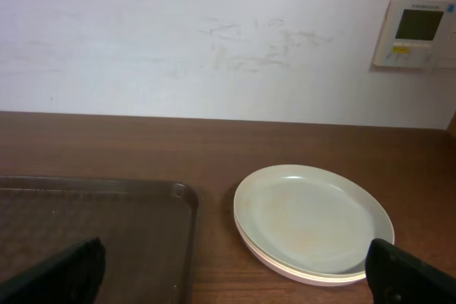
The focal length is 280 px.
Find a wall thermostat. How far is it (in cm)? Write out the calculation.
Location: (427, 31)
Opposite edges: (382, 31), (449, 34)
Span in the image = sqrt((449 - 382)^2 + (34 - 31)^2) = 67 px
True span ≈ 14.1 cm
Distance from the camera = focal length * true span / span in the image = 280 * 14.1 / 67 = 58.9 cm
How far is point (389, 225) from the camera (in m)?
0.315
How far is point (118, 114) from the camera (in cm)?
60.9
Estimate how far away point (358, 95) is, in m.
0.616
